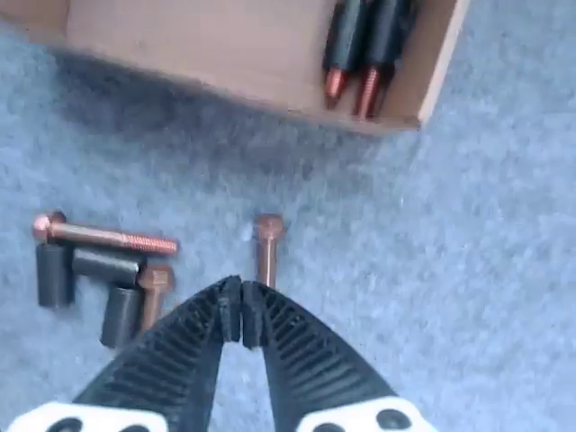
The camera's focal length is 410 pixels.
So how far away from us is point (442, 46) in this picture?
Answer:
148 millimetres
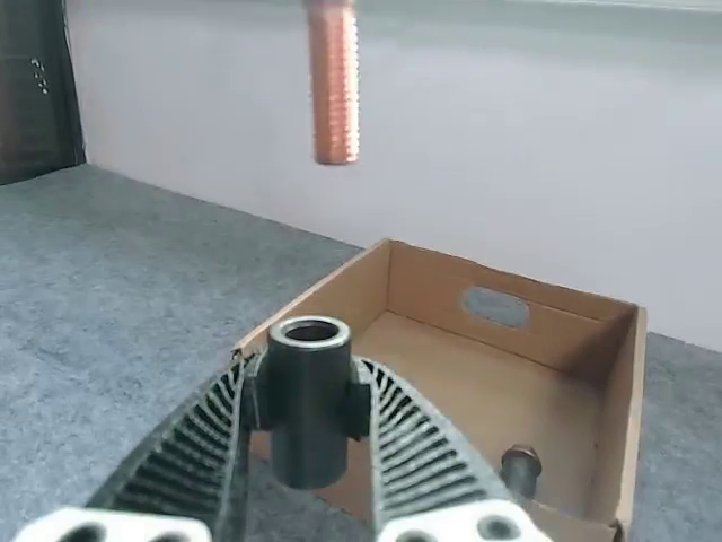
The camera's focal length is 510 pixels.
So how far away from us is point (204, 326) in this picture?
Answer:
398 millimetres
